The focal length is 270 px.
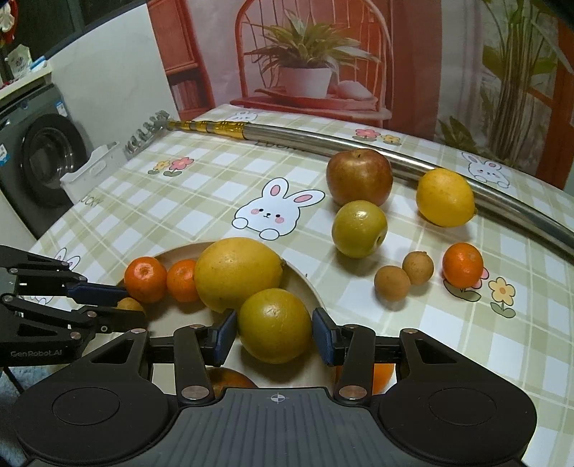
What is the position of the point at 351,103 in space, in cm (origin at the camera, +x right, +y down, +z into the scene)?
(18.4, -36.0, 56.9)

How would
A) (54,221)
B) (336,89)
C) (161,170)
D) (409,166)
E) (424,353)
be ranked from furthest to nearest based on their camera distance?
(54,221) > (336,89) > (161,170) > (409,166) > (424,353)

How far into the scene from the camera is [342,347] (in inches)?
3.81

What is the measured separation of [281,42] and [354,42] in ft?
0.602

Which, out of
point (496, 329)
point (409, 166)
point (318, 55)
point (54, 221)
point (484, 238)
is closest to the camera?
point (496, 329)

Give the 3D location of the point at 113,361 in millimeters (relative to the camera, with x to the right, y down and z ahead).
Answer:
(-51, 34, 68)

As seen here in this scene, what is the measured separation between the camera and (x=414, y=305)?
187 millimetres

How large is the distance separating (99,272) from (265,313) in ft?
0.746

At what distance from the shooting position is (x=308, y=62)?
21.04 inches

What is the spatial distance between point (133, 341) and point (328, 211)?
23.0cm

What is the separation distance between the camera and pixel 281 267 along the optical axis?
0.188m

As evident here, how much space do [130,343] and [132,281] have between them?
0.442 ft

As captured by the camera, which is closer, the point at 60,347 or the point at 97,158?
the point at 60,347

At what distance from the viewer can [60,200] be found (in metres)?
0.948

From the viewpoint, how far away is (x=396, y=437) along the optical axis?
1.53 inches

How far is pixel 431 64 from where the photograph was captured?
394mm

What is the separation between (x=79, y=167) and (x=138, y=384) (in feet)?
5.027

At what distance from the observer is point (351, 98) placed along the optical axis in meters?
0.558

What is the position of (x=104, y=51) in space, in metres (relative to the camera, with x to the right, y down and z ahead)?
(-0.850, -0.992, 0.844)

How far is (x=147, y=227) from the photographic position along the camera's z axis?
301mm

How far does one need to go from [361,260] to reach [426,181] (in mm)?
100

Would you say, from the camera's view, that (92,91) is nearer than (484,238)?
No

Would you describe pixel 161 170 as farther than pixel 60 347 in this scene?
Yes
